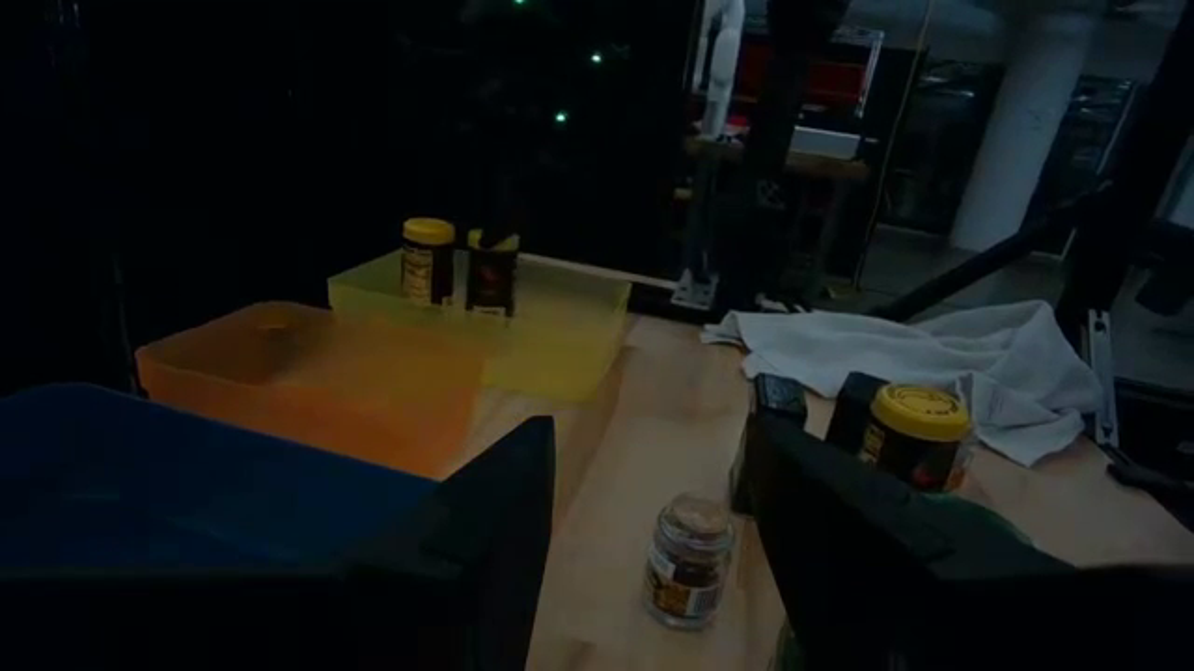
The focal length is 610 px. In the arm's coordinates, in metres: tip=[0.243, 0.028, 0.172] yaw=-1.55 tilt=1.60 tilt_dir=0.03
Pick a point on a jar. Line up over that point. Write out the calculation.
Jar: at (694, 532)
Going straight down, the gripper lands: below the image
Gap right in the image ≈ 0.055 m
Gap up in the image ≈ 0.160 m
Image right, in the arm's axes = (cos(yaw), sin(yaw)) = (cos(-1.55), sin(-1.55)) = (0.021, -1.000)
Image up, in the arm's axes = (-sin(yaw), cos(yaw)) = (1.000, 0.021)
Move = gap right × image right + gap up × image up = 0.055 × (0.021, -1.000) + 0.160 × (1.000, 0.021) = (0.161, -0.052) m
Goal = tip + move = (0.243, 0.028) + (0.161, -0.052) = (0.404, -0.024) m
Distance to move = √(0.161² + (-0.052)²) = 0.169 m
Already lined up (within 0.02 m)? 0.169 ≥ 0.02, so no
